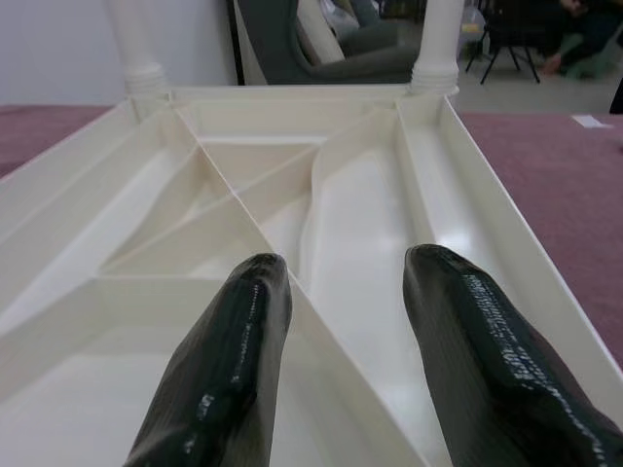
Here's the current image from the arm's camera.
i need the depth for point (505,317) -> I'd say 2.5 inches.
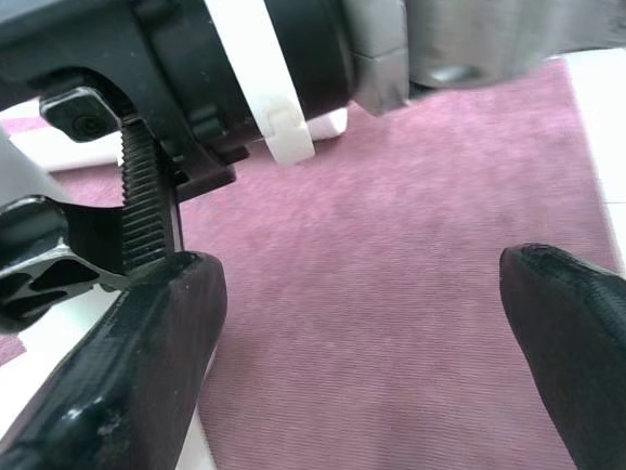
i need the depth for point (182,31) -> I'd say 3.1 inches.
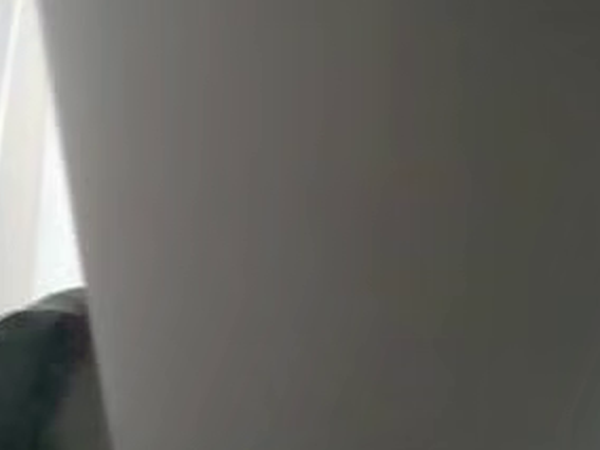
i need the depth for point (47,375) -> I'd say 2.8 inches.
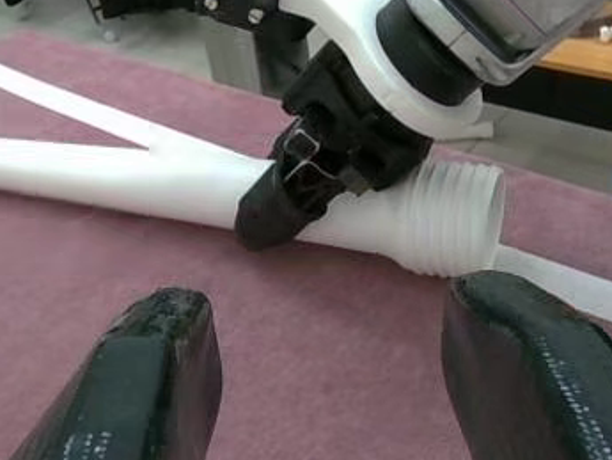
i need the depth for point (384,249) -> I'd say 13.2 inches.
